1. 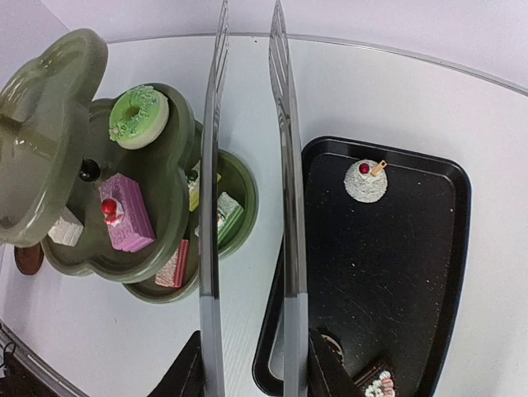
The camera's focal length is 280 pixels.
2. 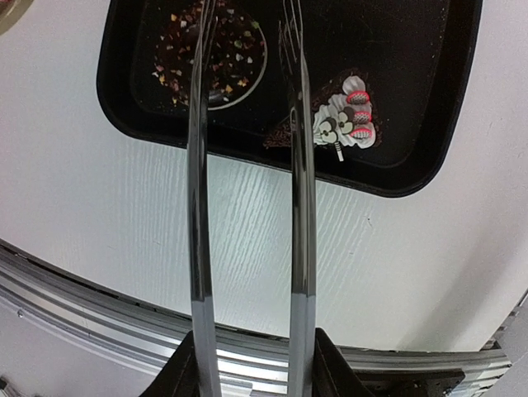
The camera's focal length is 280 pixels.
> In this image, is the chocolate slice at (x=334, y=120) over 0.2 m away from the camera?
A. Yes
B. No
B. No
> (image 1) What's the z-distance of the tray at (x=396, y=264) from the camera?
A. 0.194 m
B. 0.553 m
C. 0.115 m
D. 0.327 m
D. 0.327 m
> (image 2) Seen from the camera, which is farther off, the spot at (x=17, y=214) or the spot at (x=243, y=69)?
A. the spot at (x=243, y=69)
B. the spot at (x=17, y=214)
B. the spot at (x=17, y=214)
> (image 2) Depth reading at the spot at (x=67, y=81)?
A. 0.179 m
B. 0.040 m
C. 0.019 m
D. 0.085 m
A. 0.179 m
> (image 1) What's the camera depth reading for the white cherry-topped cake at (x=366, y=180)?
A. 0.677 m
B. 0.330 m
B. 0.330 m
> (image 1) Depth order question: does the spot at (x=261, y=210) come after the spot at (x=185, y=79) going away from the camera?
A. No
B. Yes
A. No
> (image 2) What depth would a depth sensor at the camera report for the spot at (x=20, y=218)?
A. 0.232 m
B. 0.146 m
A. 0.232 m
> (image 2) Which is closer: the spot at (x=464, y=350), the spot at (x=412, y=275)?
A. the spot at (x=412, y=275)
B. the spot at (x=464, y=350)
A. the spot at (x=412, y=275)
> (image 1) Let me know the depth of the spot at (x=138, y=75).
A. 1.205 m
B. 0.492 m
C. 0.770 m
B. 0.492 m
